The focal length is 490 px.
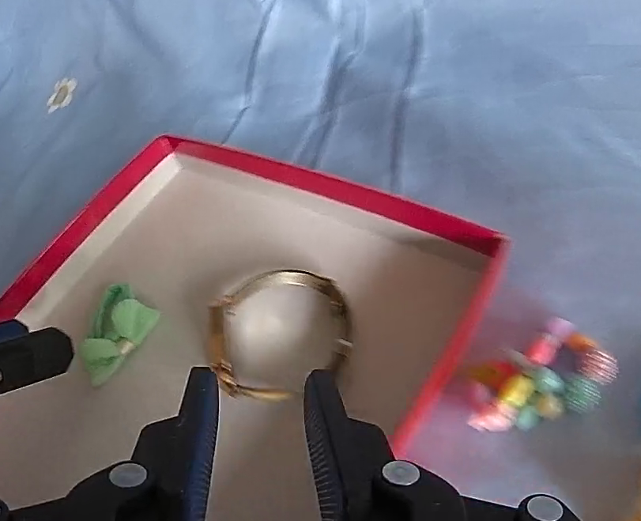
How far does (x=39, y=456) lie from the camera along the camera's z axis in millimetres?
189

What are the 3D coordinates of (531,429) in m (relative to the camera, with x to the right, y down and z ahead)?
(0.078, 0.060, 0.157)

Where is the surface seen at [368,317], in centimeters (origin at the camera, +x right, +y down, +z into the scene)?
(2.0, 2.3, 20.0)

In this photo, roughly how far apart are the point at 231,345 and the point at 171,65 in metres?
0.306

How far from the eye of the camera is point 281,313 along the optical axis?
0.692ft

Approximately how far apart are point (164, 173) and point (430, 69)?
0.180m

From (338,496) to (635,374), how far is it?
0.461ft

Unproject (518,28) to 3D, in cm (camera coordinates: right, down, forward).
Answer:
(13.8, -15.3, 28.1)

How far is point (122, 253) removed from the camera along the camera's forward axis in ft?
0.857

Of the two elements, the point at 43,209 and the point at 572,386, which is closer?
the point at 572,386

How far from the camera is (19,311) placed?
0.232 meters

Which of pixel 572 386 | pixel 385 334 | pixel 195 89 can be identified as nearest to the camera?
pixel 572 386

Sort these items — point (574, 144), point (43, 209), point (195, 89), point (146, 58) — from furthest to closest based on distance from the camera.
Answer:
point (146, 58) > point (195, 89) > point (43, 209) > point (574, 144)

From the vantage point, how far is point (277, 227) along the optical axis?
244 millimetres

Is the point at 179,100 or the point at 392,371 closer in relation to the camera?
the point at 392,371

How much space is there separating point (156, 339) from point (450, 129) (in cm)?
18.4

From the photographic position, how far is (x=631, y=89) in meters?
0.227

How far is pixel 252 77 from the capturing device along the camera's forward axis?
360 mm

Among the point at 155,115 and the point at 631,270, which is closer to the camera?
the point at 631,270

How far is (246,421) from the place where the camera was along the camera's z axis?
183 millimetres

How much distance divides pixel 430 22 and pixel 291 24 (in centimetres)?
11.2

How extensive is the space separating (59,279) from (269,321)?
13.2 cm

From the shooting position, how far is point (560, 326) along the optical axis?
17.2cm
